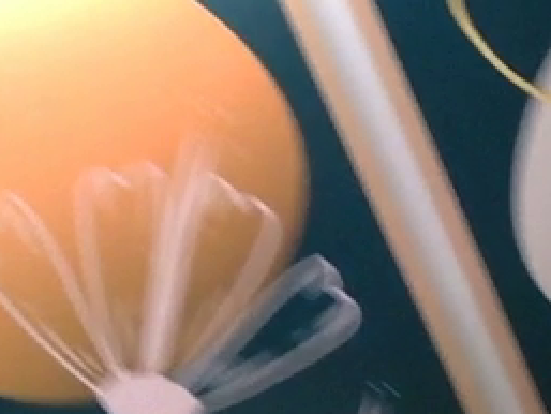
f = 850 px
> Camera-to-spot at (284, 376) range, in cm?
50.3 cm
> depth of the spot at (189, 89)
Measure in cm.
46.0 cm
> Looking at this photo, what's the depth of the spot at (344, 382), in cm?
50.2 cm
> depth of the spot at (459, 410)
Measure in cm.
50.5 cm
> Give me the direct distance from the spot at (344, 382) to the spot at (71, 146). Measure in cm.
20.5 cm
